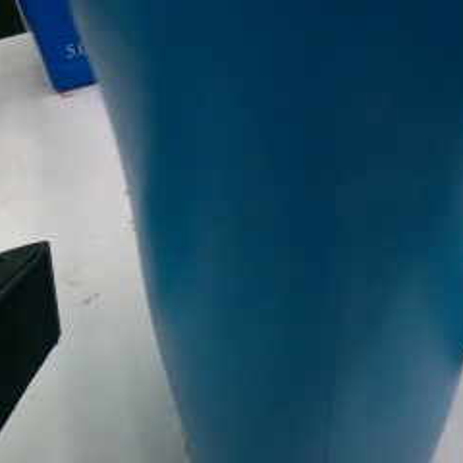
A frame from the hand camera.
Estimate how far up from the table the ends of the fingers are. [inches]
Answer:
2.3 inches
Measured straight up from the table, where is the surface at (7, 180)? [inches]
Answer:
0.0 inches
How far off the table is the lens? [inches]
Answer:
5.4 inches
